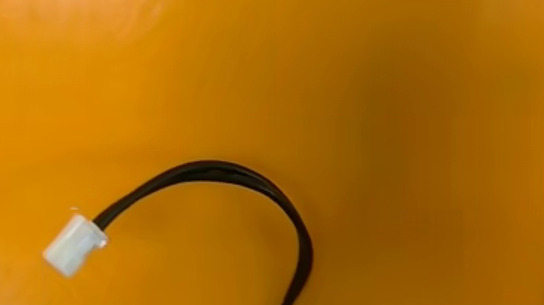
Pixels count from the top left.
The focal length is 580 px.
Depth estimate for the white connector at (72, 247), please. 106 mm
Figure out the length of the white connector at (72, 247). 11 mm
